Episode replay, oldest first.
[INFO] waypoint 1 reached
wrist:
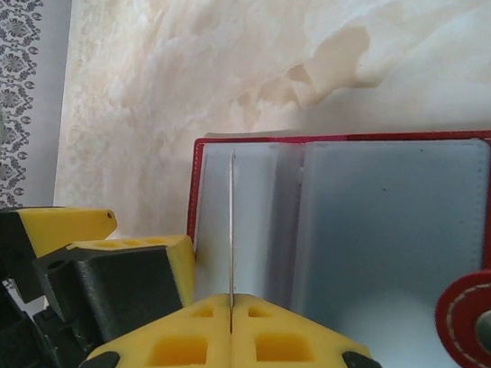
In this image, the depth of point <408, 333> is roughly ten centimetres.
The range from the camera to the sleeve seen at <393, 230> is ten centimetres.
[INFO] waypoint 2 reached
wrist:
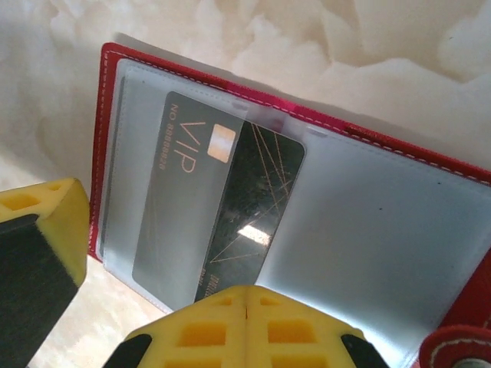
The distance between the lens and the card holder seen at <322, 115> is nine centimetres.
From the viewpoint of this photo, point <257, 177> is ten centimetres away.
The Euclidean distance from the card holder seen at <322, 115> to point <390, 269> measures five centimetres.
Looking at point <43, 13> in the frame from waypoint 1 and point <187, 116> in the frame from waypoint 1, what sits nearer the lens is point <187, 116> in the frame from waypoint 1.
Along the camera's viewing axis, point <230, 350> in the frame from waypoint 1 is six centimetres out.
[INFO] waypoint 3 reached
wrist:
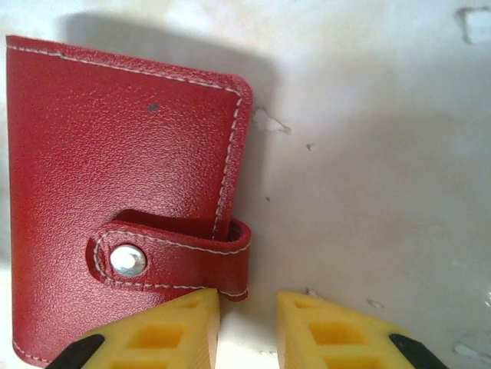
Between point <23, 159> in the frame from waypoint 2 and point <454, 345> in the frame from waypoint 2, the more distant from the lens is point <23, 159> in the frame from waypoint 2.
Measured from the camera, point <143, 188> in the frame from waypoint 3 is eight centimetres away.
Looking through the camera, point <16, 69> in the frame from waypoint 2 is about sixteen centimetres away.
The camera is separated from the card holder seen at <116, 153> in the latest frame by eight centimetres.
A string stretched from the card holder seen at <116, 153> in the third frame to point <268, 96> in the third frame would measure four centimetres.
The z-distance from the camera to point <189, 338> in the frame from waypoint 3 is six centimetres.
